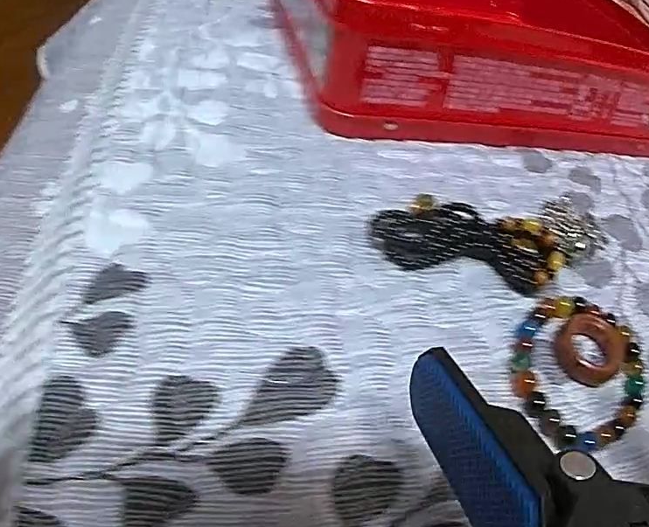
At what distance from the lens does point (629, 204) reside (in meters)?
0.262

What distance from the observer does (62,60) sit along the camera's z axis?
272 millimetres

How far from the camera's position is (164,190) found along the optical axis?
0.204 meters

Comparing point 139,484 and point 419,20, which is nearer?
point 139,484

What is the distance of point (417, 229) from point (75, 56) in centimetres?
22.3

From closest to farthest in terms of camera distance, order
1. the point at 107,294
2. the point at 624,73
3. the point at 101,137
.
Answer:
the point at 107,294, the point at 101,137, the point at 624,73

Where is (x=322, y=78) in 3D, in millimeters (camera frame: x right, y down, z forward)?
(1, -86, 241)

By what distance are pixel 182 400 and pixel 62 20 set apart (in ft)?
5.347

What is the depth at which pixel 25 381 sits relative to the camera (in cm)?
13.5

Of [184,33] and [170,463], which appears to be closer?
[170,463]

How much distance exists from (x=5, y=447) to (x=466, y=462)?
113 millimetres

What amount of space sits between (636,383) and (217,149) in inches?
7.82

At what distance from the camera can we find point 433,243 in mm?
201

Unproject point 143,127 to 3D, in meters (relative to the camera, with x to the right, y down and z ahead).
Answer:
(-0.082, -0.063, 0.231)

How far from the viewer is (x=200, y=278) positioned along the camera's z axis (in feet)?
0.577

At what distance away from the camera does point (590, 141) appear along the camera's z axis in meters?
0.284

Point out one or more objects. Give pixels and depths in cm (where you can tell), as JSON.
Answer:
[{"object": "table cloth", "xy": [178, 218], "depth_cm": 19.5}, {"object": "bead bracelet", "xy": [581, 375]}, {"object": "red box", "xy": [485, 60], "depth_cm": 23.4}]

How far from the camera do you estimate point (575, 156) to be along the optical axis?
284 millimetres
